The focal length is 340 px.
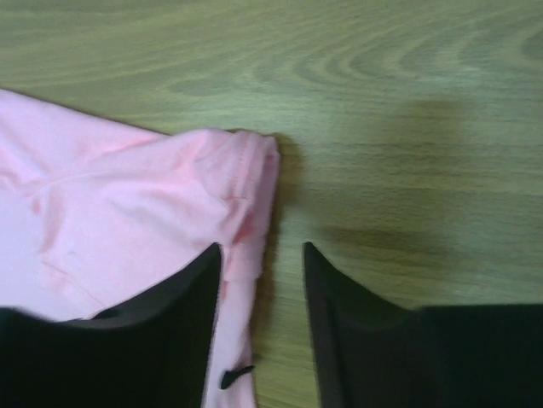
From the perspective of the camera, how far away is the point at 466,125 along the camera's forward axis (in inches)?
5.69

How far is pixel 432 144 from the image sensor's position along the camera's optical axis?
0.151 meters

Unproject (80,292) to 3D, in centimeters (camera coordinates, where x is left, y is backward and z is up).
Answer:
(15.8, -27.7, -7.3)

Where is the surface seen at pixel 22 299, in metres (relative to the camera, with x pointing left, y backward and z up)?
(0.236, -0.317, -0.090)

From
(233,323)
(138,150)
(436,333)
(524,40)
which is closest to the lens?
(436,333)

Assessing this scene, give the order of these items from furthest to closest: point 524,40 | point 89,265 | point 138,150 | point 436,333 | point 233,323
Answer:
point 89,265 > point 138,150 > point 233,323 > point 524,40 > point 436,333

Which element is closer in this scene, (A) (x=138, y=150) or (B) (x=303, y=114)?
(B) (x=303, y=114)

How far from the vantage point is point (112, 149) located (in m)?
0.229

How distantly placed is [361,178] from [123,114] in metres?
0.159

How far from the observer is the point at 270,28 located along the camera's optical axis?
0.562 ft

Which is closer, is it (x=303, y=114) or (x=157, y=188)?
(x=303, y=114)

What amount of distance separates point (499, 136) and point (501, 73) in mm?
25

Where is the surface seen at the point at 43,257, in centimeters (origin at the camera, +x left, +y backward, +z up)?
(19.7, -28.9, -4.6)

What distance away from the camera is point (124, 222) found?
23.8cm

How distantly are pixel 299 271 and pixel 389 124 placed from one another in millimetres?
92

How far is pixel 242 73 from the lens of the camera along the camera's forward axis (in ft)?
0.598

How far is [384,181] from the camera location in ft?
0.536

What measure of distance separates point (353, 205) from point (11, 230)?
306mm

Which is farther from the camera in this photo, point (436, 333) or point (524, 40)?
point (524, 40)

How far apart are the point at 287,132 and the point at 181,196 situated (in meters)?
0.078

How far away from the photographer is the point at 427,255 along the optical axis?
162mm

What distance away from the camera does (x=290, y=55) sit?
170mm

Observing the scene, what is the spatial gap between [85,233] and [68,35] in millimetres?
141
